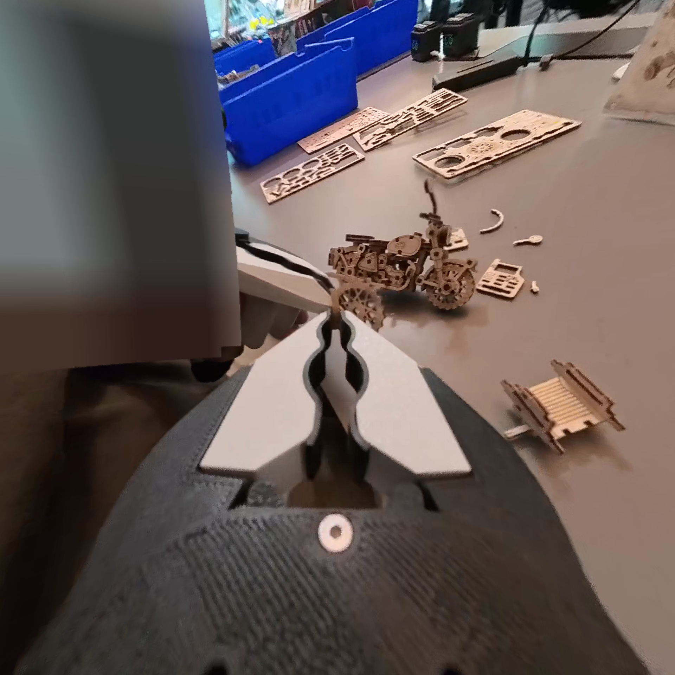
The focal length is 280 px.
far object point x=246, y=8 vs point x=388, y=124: Point x=246, y=8
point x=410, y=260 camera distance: 22 cm
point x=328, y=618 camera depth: 4 cm
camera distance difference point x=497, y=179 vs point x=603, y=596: 20 cm
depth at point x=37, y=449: 14 cm
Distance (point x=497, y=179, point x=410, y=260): 19 cm
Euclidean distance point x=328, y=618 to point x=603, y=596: 15 cm
